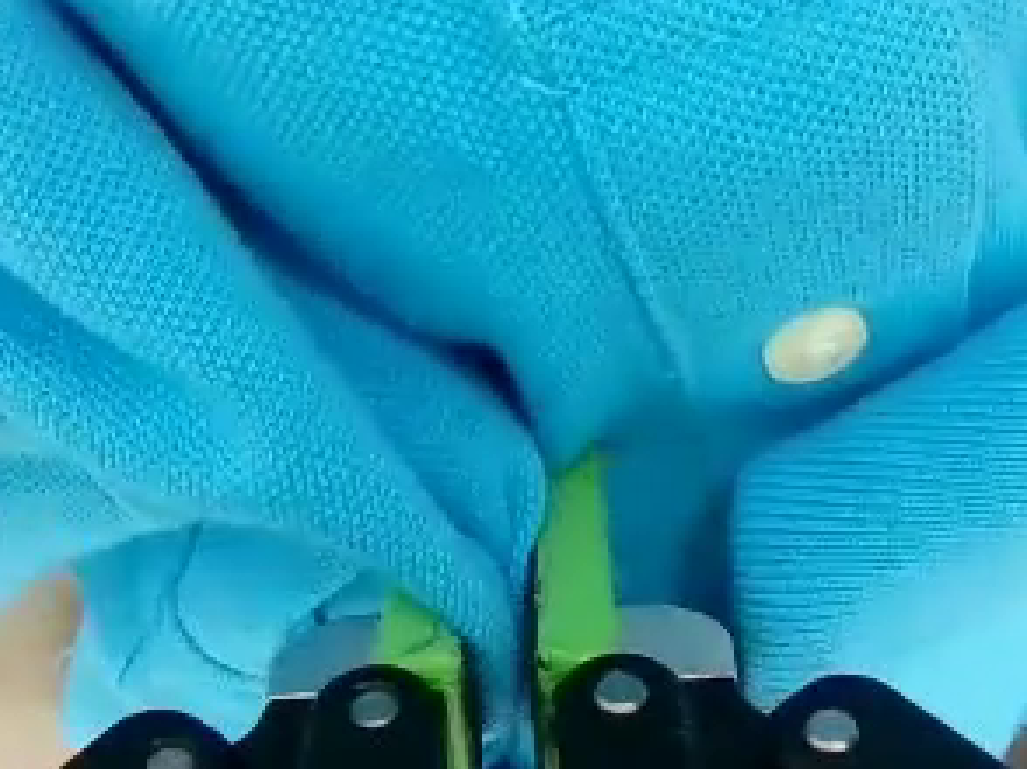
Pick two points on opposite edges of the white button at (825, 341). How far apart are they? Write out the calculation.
Physical size ≈ 1.2 cm
Edges: (765, 372), (864, 322)
Apparent size = √((864 − 765)² + (372 − 322)²) = 111 px
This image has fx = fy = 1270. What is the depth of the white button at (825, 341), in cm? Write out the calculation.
Distance = focal length × physical size ÷ apparent size = 1270 × 1.2 ÷ 111 = 13.7 cm
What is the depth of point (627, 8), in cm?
11.0
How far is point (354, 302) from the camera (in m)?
0.127
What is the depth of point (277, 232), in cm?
12.4
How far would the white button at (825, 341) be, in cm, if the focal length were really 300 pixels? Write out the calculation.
Distance = focal length × physical size ÷ apparent size = 300 × 1.2 ÷ 111 = 3.2 cm
